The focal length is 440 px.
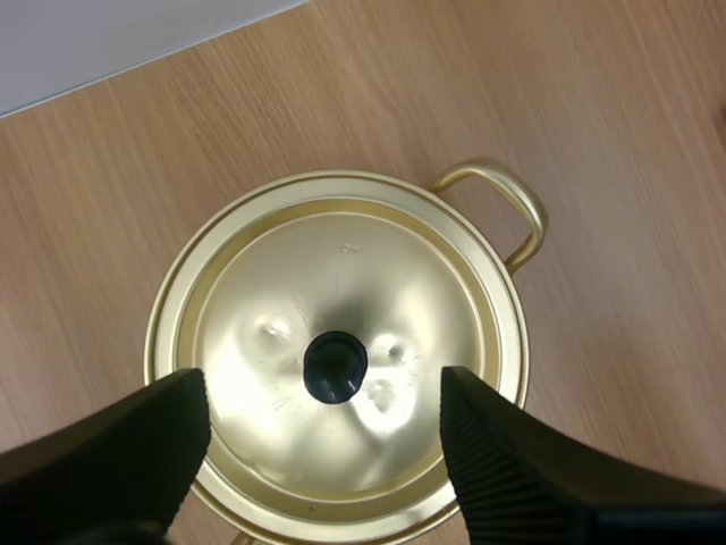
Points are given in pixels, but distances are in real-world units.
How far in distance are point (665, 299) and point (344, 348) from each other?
0.22 meters

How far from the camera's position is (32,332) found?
0.26 metres

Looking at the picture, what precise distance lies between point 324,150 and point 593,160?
0.17 meters

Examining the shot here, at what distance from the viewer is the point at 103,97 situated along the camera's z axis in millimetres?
258

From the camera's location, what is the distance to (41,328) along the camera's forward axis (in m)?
0.26

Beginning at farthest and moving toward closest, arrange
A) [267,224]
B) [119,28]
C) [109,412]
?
[119,28] → [267,224] → [109,412]

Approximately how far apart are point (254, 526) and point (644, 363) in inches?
9.76

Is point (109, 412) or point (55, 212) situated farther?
point (55, 212)

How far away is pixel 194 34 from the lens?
0.25 meters

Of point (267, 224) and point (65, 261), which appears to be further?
point (65, 261)

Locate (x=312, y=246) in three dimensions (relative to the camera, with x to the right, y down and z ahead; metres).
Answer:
(-0.027, -0.011, 0.203)

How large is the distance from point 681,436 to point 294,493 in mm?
247

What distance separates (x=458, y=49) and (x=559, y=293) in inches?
6.47

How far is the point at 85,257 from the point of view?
0.26 m

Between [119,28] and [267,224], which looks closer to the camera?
[267,224]

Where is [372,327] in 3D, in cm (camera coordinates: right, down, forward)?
(0.1, 2.5, 20.1)

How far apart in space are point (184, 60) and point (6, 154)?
4.62 inches

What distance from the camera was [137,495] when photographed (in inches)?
3.45

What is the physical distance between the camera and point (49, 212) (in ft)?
0.85

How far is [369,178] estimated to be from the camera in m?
0.20

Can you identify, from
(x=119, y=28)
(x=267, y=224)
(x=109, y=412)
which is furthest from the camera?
(x=119, y=28)

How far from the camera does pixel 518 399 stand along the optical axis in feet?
0.67

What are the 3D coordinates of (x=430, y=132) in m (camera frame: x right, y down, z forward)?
(0.036, -0.085, 0.271)
